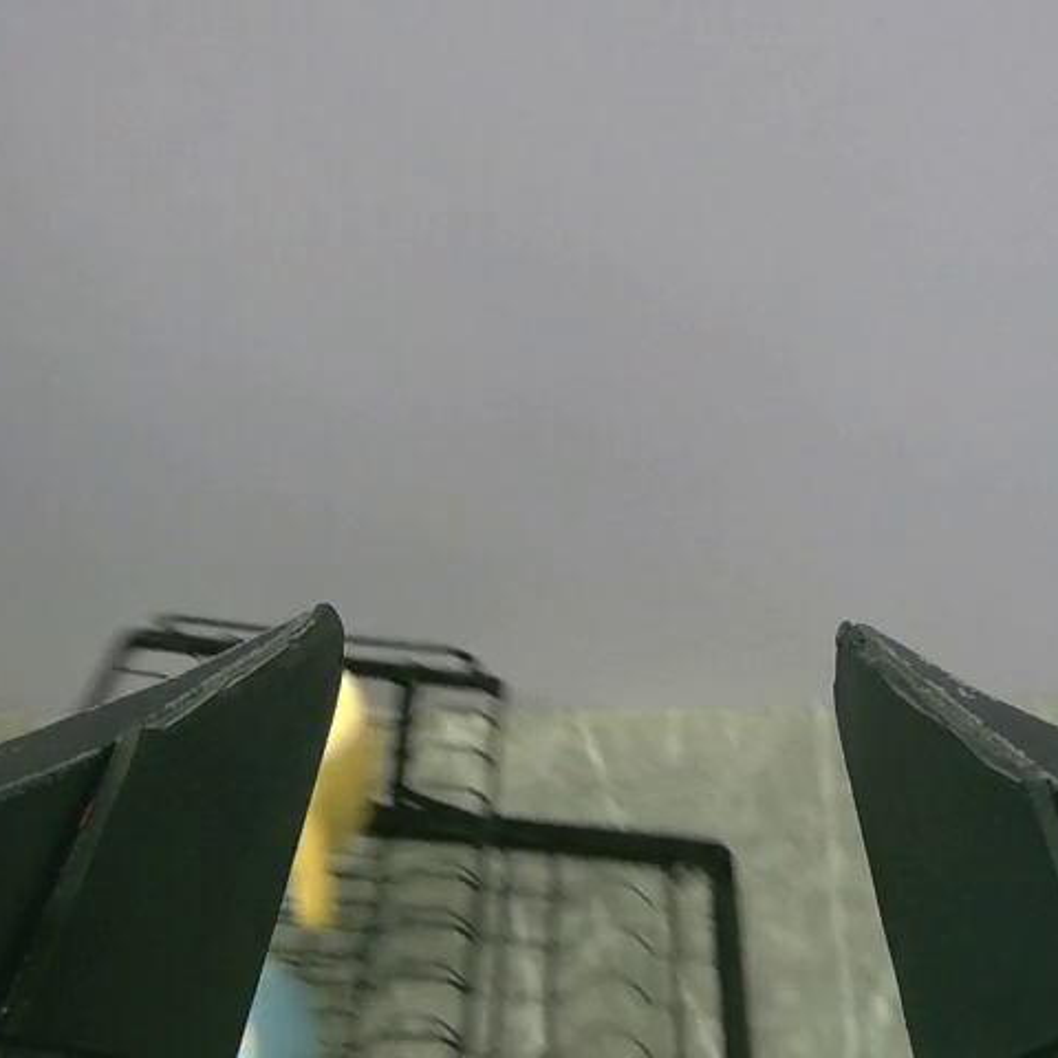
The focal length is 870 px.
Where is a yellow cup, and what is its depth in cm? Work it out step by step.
Location: (351, 765)
Edge pixels: (309, 926), (367, 708)
Span in the image = sqrt((367 - 309)^2 + (926 - 708)^2) = 226 px
Physical span: about 9.9 cm
Distance from the camera = focal length * physical span / span in the image = 870 * 9.9 / 226 = 38.1 cm
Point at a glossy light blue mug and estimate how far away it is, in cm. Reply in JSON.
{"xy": [294, 1019], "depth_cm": 32.2}
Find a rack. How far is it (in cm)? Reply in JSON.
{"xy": [499, 935], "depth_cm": 61.1}
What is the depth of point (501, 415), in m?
0.540
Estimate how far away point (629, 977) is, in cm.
61.4
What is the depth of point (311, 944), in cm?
57.9
